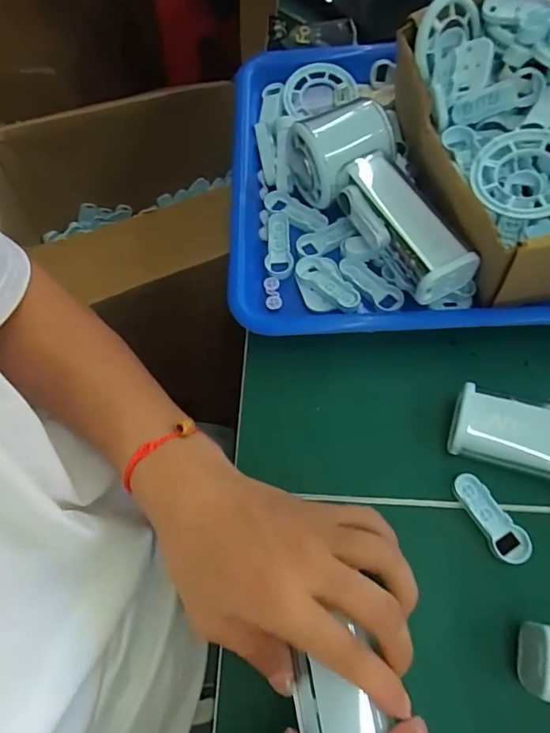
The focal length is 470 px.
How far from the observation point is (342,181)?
12.01 inches

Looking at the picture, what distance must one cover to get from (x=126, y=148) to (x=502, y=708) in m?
0.869

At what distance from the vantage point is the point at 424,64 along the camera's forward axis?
29.6 centimetres

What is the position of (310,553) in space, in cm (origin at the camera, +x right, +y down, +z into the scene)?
(1.7, 8.7, 22.0)

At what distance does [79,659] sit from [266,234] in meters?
0.271

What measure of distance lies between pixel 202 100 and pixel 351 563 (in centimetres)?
71.5

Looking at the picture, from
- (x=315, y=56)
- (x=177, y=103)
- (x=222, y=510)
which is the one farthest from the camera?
(x=177, y=103)

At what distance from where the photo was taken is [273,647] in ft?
0.722

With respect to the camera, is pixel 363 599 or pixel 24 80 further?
pixel 24 80

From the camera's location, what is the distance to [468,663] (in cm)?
24.7

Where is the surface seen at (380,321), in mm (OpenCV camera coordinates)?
(63, -27, 282)

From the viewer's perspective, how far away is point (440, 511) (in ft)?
0.878

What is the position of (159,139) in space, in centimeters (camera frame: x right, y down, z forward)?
(-19.4, -38.1, 79.1)

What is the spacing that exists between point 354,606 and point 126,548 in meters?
0.130

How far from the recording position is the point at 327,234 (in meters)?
0.330

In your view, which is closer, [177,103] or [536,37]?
[536,37]

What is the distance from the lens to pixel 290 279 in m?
0.324

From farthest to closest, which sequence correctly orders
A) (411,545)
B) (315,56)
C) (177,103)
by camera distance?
(177,103), (315,56), (411,545)

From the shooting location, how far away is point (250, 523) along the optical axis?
0.743 ft

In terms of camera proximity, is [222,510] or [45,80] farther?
[45,80]

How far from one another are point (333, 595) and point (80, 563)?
0.414ft

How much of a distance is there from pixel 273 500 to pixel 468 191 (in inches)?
7.80

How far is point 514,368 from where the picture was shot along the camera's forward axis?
1.000 ft
